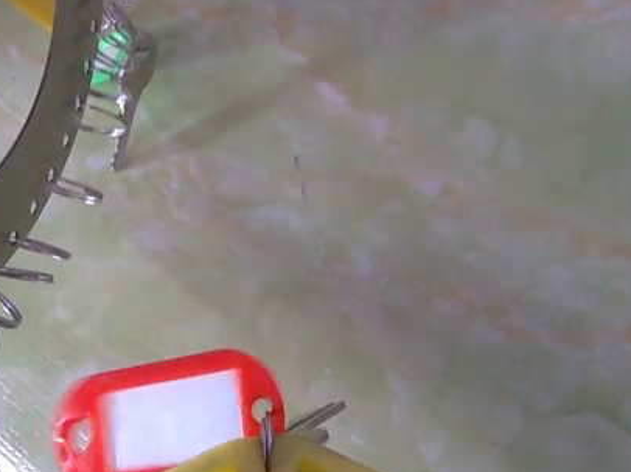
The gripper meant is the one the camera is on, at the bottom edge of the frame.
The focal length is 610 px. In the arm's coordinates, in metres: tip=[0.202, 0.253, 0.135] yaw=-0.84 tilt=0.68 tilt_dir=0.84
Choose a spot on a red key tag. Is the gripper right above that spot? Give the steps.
Red key tag: pixel (129, 424)
Going straight down, the gripper lands at: (296, 420)
Gap right in the picture ≈ -0.024 m
Gap up in the picture ≈ 0.006 m
Picture right, in the arm's axes = (cos(yaw), sin(yaw)) = (cos(-0.84), sin(-0.84)) = (0.667, -0.745)
Picture up, in the arm's axes = (-sin(yaw), cos(yaw)) = (0.745, 0.667)
Move = gap right × picture right + gap up × picture up = -0.024 × (0.667, -0.745) + 0.006 × (0.745, 0.667) = (-0.012, 0.022) m
Goal = tip + move = (0.202, 0.253) + (-0.012, 0.022) = (0.190, 0.275) m
Length of the move = √((-0.012)² + 0.022²) = 0.025 m
Lined up (within 0.02 m)? 0.025 ≥ 0.02, so no
